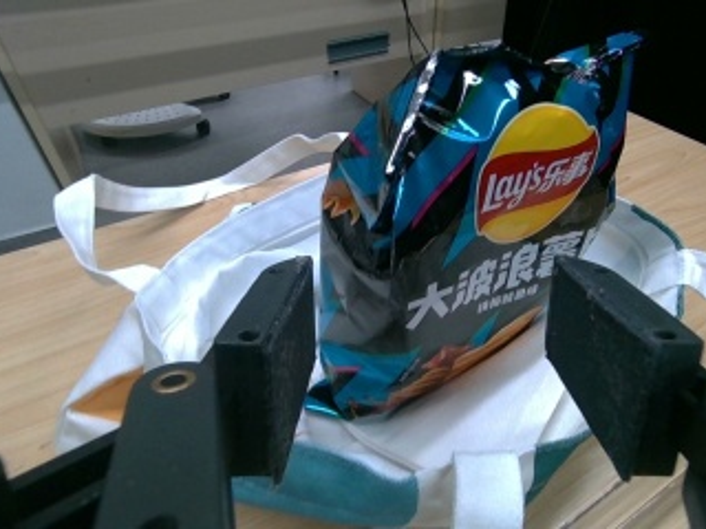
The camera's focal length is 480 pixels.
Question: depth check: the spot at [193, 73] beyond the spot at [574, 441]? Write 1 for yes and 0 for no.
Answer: 1

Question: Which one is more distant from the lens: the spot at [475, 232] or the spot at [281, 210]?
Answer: spot at [281, 210]

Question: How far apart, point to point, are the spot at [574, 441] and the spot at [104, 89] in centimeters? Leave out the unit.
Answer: 140.0

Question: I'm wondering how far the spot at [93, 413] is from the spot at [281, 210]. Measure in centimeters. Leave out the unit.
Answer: 16.4

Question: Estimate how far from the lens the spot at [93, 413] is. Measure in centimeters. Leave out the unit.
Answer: 26.6

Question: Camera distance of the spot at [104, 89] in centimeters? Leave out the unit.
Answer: 125.9

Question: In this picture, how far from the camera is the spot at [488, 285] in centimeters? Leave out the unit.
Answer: 20.5

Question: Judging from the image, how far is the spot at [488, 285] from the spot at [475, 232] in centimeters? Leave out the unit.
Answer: 3.7

